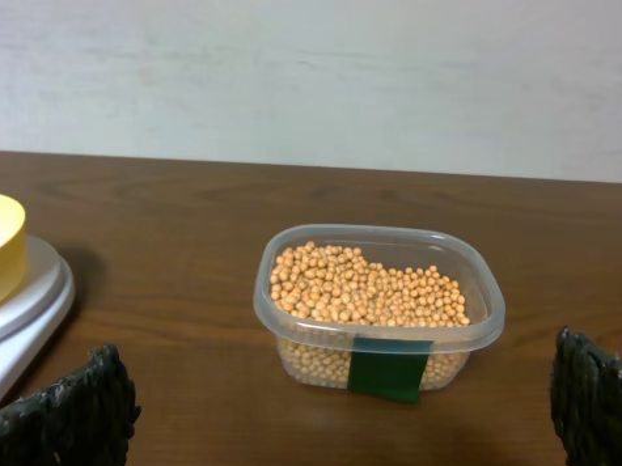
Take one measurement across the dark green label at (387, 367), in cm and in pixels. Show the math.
Physical size: about 4.7 cm
Endpoints: (351, 362), (423, 372)
Size in the image = sqrt((423 - 351)^2 + (372 - 362)^2) = 73 px
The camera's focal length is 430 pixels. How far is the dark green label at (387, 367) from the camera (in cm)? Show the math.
Distance from the camera = focal length * physical size / size in the image = 430 * 4.7 / 73 = 27.7 cm
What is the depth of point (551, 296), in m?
0.401
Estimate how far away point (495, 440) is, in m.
0.269
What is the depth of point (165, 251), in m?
0.419
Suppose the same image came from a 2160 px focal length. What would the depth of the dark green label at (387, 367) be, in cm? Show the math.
Distance from the camera = focal length * physical size / size in the image = 2160 * 4.7 / 73 = 139.1 cm
